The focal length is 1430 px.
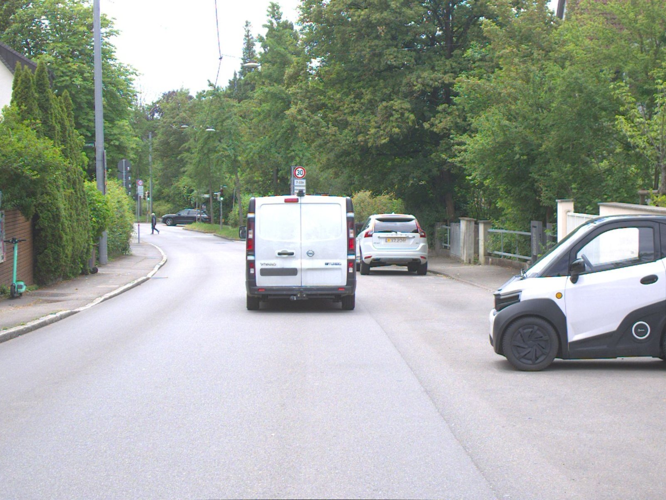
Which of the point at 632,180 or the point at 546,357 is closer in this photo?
the point at 546,357

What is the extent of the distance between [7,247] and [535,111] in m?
14.7

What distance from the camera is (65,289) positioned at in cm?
3104

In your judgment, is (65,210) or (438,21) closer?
(65,210)

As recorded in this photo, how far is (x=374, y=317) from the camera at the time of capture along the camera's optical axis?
22497mm

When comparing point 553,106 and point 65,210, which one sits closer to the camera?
point 65,210

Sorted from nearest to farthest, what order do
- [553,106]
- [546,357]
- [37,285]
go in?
[546,357] < [37,285] < [553,106]

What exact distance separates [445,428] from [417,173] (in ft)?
134

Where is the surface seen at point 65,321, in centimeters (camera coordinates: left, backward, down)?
(421, -2244, 113)

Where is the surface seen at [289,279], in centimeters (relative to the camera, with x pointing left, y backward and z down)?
(70, -2313, 48)

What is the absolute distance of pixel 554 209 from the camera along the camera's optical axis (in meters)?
37.4

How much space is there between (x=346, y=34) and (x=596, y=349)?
40496mm

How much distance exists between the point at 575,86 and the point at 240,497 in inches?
1037

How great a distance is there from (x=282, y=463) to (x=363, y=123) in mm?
41624

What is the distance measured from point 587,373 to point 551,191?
23.4 m

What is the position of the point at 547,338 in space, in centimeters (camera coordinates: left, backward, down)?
(-213, -1424, 87)

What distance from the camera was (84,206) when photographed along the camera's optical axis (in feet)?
119

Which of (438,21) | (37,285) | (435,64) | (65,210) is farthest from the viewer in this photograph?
(438,21)

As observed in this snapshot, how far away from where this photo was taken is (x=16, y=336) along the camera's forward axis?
18841mm

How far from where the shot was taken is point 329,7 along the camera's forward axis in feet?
170

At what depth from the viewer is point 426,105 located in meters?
49.2

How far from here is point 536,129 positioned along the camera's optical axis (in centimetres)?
3459

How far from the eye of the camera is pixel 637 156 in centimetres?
3327
